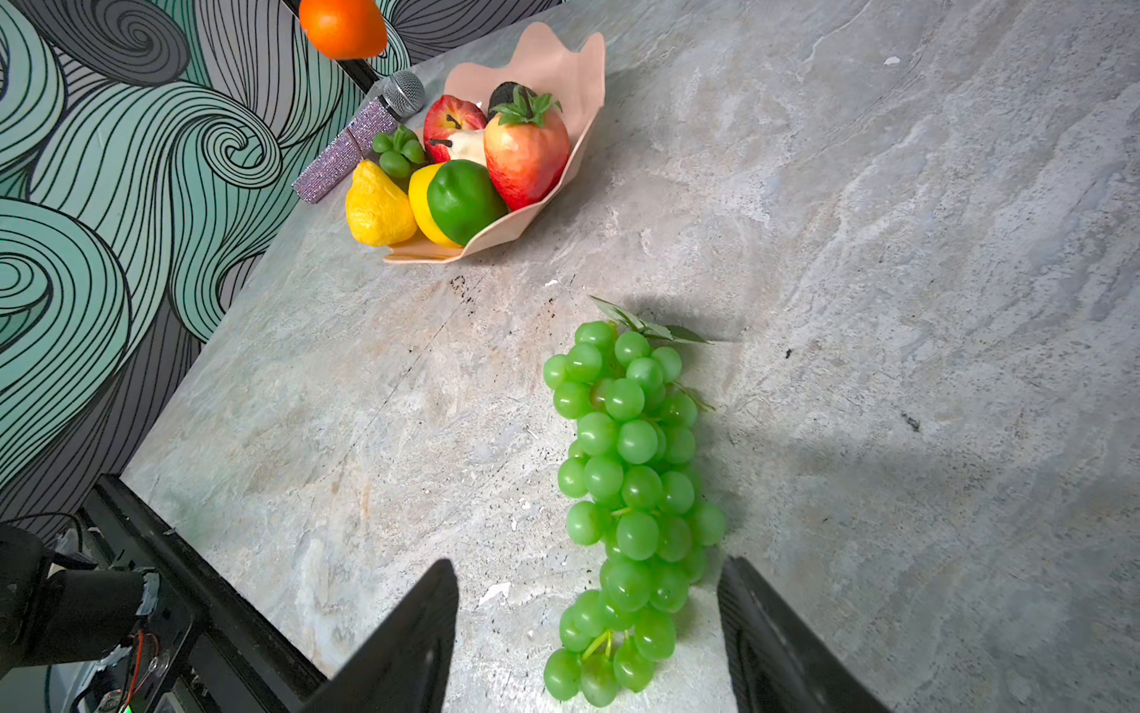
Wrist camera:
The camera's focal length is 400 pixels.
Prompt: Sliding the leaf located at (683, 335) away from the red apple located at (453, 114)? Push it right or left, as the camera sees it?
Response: Right

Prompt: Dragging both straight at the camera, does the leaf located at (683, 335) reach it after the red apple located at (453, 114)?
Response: No

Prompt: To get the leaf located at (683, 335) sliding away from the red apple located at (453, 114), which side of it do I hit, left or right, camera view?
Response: Left

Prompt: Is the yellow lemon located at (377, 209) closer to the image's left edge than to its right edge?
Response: Yes

